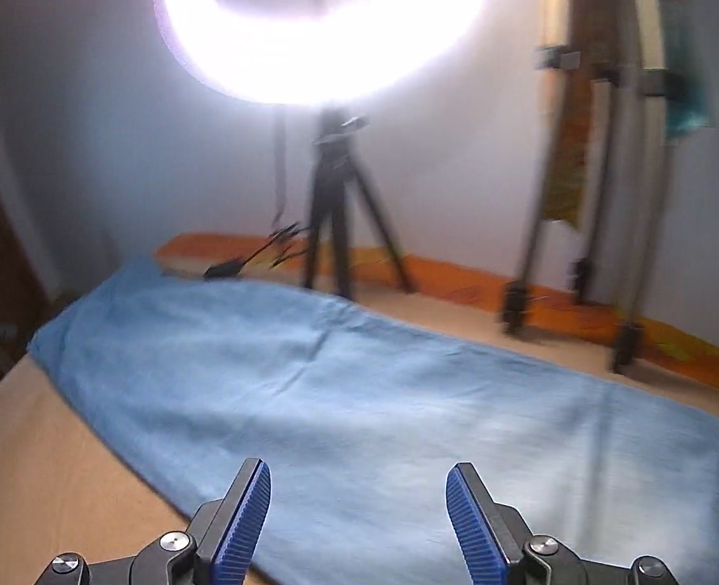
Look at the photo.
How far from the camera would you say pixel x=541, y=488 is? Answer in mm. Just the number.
213
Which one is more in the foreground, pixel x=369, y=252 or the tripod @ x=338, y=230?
tripod @ x=338, y=230
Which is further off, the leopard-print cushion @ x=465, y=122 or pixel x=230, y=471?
No leopard-print cushion visible
